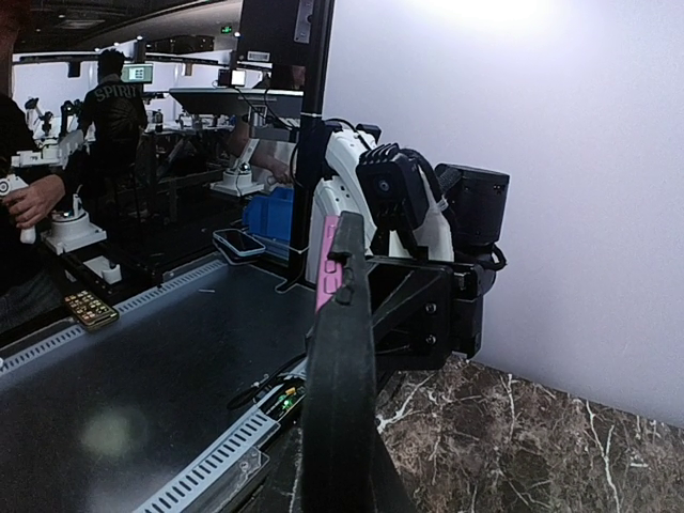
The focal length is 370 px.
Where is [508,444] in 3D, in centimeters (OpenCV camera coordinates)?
(25.1, 26.5, 43.5)

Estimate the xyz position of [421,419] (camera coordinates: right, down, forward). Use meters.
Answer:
(0.128, 0.230, 0.478)

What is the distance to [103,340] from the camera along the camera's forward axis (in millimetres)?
528

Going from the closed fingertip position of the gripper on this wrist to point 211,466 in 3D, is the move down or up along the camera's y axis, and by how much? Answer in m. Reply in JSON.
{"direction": "down", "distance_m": 0.194}

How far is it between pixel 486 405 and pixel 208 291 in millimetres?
562

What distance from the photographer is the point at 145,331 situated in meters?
0.573

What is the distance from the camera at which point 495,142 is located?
0.538 m

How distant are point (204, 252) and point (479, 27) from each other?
2.544 ft

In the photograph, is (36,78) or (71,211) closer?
(71,211)

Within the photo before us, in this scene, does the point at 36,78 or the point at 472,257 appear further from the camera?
the point at 36,78

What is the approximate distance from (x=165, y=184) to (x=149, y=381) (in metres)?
3.172

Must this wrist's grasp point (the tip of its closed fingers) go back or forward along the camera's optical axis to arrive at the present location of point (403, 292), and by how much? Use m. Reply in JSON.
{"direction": "forward", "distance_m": 0.118}

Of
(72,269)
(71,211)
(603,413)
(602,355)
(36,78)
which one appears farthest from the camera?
(36,78)

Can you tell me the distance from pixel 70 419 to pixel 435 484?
481 millimetres

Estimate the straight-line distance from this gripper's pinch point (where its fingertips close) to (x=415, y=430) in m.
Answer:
0.426

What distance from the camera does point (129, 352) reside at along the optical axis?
517 mm

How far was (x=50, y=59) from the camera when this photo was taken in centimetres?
232.1

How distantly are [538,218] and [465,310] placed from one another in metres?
0.414

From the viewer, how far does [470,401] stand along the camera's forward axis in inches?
20.30

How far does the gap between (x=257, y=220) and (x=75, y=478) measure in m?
0.771

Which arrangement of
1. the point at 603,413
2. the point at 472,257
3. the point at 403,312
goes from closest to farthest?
the point at 403,312, the point at 472,257, the point at 603,413

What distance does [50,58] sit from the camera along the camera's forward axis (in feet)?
7.590

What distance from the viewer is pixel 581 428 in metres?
0.454

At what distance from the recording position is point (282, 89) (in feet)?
2.626

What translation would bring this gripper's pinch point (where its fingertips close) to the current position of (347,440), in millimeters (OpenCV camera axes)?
(2, -24, -43)

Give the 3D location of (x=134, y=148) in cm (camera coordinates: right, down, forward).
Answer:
(-145.2, -80.5, 234.3)
